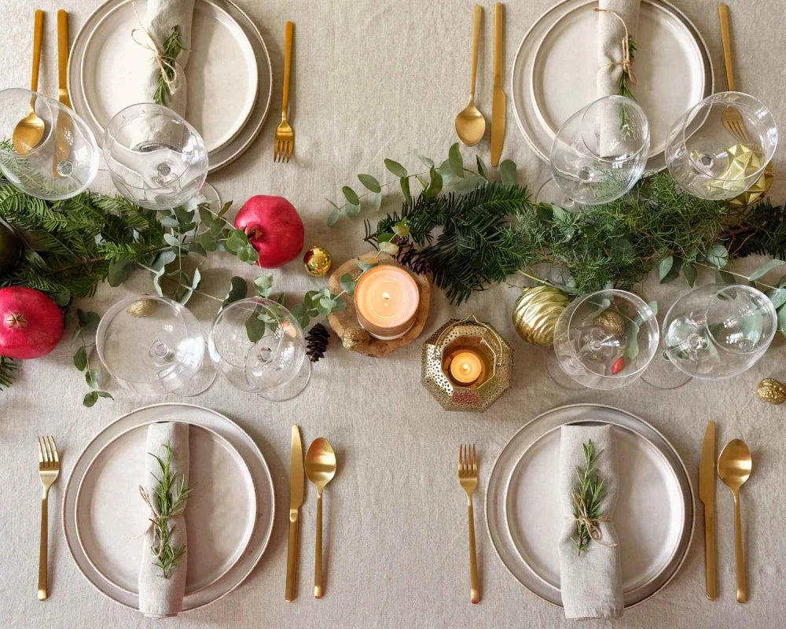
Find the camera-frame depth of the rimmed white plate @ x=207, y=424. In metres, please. 0.985 m.
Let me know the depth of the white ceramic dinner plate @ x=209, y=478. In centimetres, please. 97.8 cm.
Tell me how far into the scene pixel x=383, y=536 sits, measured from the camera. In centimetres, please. 98.2 cm.
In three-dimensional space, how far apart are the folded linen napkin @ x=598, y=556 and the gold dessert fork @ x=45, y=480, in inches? 27.9 in.
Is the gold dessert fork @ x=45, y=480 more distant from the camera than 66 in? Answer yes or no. No.
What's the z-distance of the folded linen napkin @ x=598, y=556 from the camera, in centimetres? 93.1 cm.
